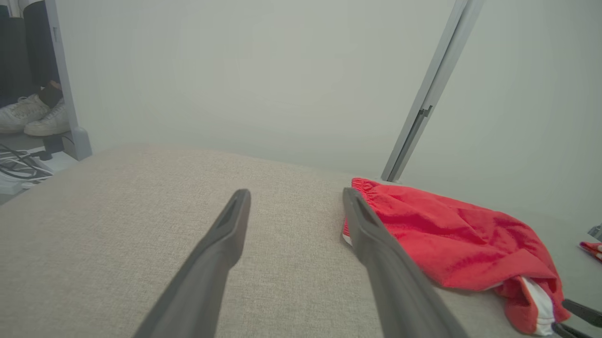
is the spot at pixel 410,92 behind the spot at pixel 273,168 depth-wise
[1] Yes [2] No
1

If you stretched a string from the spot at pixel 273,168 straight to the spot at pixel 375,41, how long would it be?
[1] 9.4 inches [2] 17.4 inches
2

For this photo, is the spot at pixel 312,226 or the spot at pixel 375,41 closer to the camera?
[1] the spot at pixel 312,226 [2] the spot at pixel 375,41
1

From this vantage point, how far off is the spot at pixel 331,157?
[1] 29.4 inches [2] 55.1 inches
1

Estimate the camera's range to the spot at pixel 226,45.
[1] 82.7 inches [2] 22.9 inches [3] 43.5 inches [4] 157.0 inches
2

